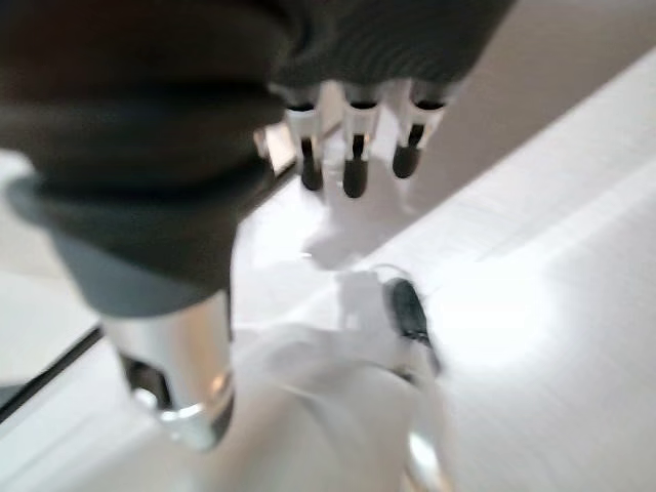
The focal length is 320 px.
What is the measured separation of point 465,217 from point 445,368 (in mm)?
274

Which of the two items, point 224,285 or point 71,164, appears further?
point 224,285

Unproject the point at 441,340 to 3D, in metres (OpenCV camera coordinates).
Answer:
(0.235, 0.145, 0.592)

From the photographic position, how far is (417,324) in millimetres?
599

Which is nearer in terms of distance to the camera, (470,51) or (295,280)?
(470,51)

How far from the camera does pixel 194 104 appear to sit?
1.97 inches

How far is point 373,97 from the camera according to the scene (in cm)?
13.6

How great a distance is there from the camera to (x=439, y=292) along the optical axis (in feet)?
1.941

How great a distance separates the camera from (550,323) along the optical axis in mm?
558

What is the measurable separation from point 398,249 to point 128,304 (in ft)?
1.876

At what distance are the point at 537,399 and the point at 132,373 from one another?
0.684 m

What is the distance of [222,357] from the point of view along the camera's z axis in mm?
82

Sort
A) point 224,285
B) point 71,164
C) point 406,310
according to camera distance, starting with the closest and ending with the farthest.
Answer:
point 71,164, point 224,285, point 406,310

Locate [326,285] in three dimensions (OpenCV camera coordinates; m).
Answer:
(0.027, 0.047, 0.632)

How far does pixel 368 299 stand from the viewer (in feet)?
2.027

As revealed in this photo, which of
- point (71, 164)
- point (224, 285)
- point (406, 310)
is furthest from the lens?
point (406, 310)

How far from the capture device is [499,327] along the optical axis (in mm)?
573

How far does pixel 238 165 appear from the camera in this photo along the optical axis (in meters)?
0.062

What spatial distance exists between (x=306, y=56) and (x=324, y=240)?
1.817 ft

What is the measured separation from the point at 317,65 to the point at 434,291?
571mm

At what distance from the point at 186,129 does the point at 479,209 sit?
0.611 meters

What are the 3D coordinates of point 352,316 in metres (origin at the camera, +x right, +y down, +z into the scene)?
(0.076, 0.106, 0.626)

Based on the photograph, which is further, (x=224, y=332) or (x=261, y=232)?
(x=261, y=232)
